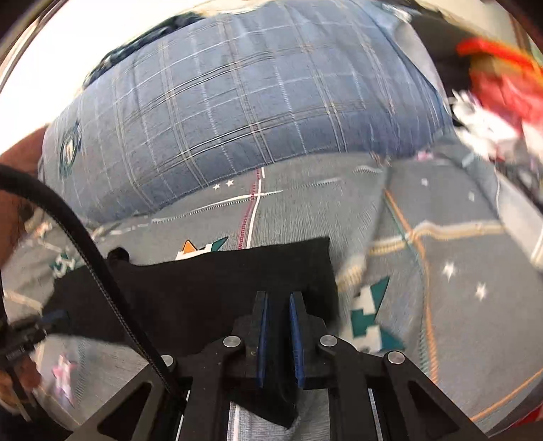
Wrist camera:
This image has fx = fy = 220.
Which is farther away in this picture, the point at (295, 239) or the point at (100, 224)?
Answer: point at (100, 224)
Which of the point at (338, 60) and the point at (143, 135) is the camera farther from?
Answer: point at (143, 135)
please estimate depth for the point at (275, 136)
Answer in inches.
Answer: 17.1
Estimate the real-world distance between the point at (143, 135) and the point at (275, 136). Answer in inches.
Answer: 12.4
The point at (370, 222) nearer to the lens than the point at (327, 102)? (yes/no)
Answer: yes
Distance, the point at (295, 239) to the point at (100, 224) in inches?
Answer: 23.6
